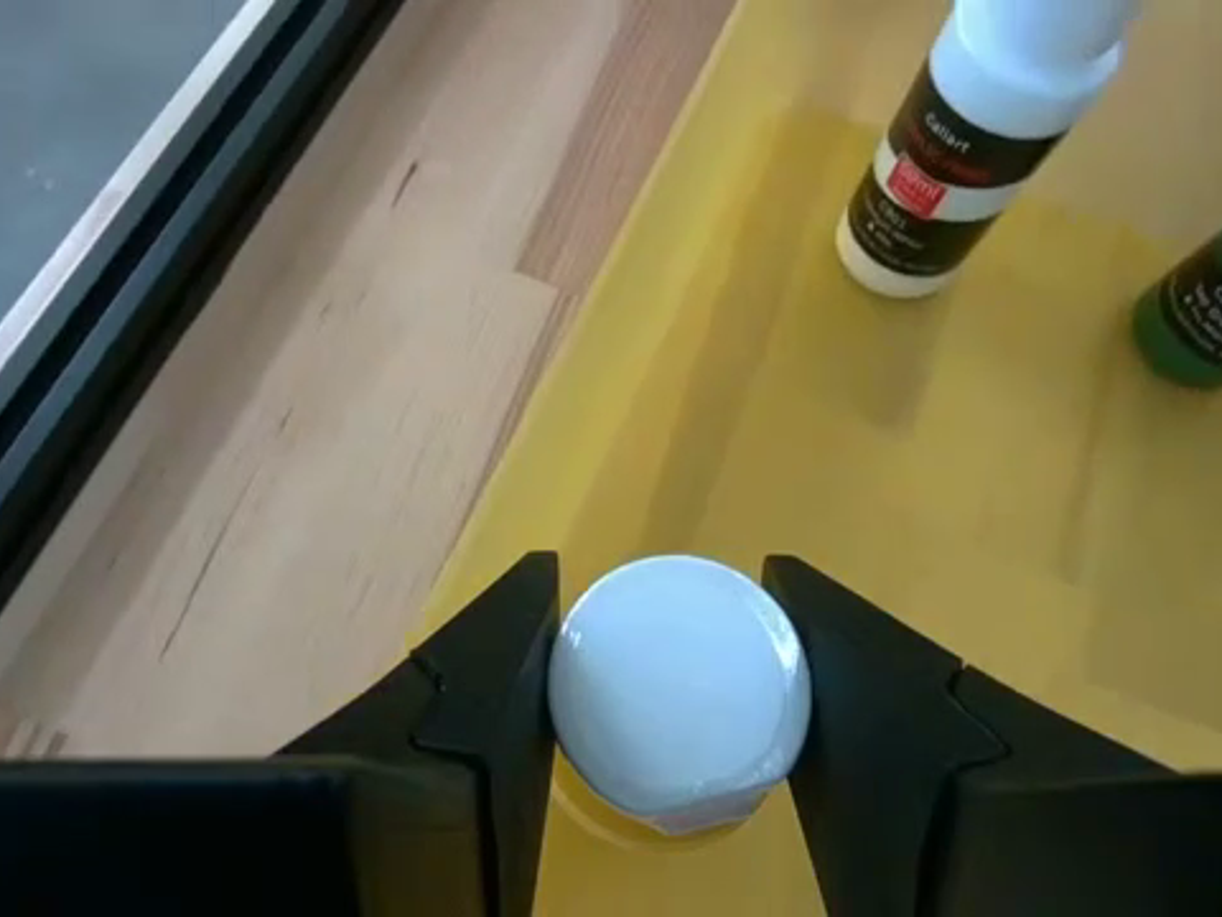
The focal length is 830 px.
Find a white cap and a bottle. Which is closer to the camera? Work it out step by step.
White cap: pixel (675, 666), depth ≈ 8.3 cm
Bottle: pixel (1022, 64), depth ≈ 15.3 cm
Compare the depths: 8.3 < 15.3
Closer: white cap
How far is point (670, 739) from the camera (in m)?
0.081
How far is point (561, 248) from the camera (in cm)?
22.6
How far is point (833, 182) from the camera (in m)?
0.239
